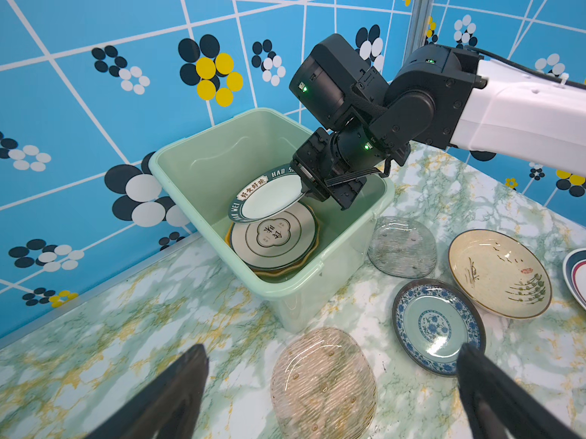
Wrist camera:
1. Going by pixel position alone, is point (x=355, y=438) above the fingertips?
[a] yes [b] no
b
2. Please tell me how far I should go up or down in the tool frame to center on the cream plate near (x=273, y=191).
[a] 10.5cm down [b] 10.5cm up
a
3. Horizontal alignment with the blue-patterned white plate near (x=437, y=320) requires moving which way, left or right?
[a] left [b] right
b
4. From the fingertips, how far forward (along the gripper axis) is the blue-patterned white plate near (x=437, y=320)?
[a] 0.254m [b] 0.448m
a
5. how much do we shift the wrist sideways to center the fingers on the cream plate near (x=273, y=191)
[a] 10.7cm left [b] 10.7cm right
a
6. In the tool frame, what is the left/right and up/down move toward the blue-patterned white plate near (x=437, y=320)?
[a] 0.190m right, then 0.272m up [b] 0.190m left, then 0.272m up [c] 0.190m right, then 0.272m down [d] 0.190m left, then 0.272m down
c
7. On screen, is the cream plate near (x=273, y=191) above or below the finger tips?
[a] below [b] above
b
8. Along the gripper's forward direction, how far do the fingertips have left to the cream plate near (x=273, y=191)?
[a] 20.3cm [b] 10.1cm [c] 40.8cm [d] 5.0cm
c
